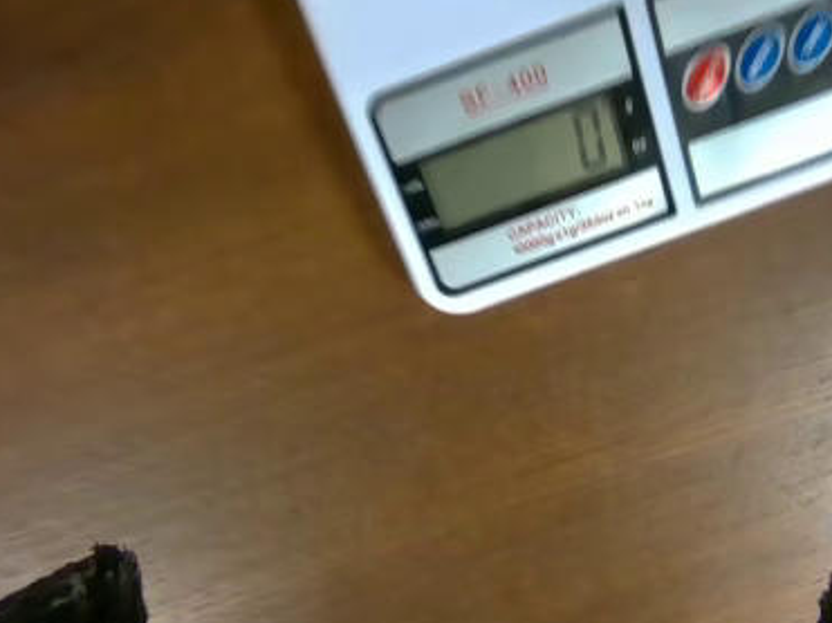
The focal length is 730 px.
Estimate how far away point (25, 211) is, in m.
0.204
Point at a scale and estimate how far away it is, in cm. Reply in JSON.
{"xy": [606, 88], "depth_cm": 18.6}
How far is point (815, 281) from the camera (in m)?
0.222
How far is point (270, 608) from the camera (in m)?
0.240
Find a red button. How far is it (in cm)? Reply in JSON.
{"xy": [709, 66], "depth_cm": 18.6}
